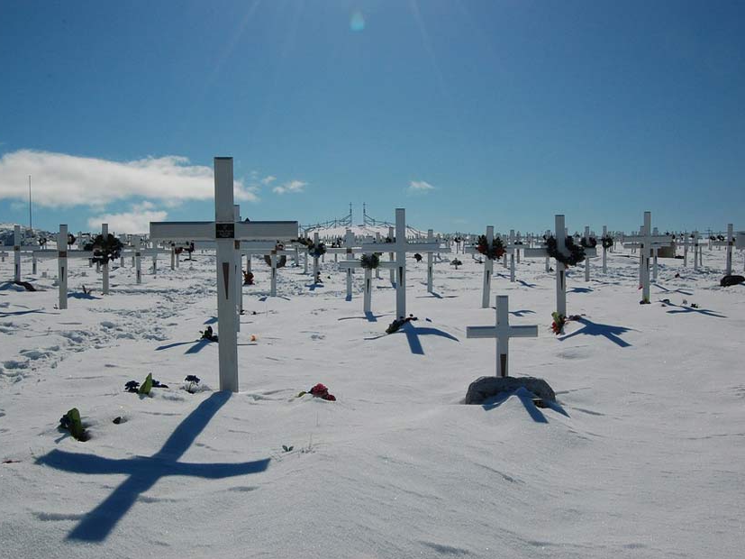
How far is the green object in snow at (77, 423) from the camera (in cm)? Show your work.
Edges: (70, 408), (84, 441)
Physical span ≈ 32.0 cm
Span in the image = √((84 − 70)² + (441 − 408)²) = 36 px
Focal length ≈ 560 px
Distance from the camera = focal length × physical span / span in the image = 560 × 32.0 / 36 = 497.8 cm
